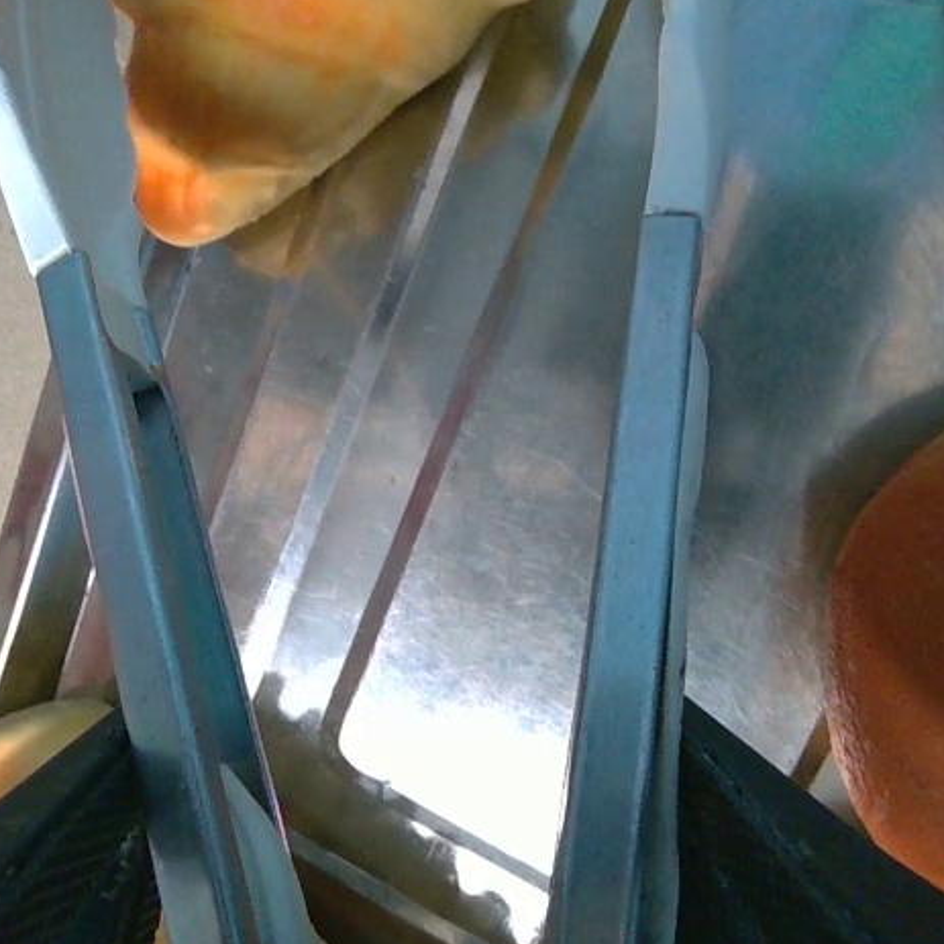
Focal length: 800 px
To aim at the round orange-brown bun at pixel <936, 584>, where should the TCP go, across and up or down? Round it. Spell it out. Seven centimetres right, one centimetre up
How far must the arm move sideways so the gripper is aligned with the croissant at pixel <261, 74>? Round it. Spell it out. Two centimetres left
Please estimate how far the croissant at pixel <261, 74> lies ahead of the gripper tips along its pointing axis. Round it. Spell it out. Seven centimetres
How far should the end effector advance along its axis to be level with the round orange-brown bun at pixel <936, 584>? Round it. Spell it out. Two centimetres
